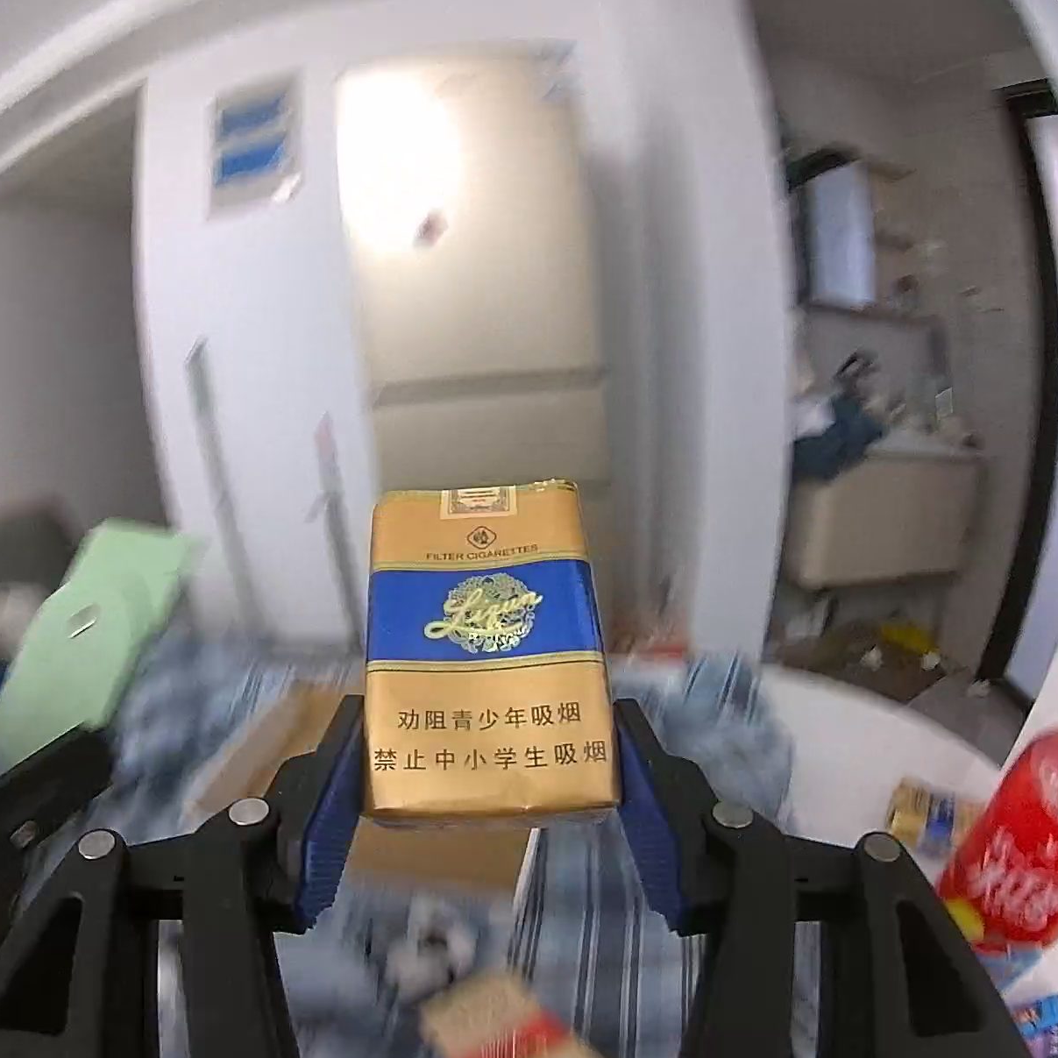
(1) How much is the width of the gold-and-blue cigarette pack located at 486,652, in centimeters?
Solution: Approx. 5.0 cm
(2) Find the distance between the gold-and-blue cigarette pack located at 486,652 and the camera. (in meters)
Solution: Approx. 0.111 m
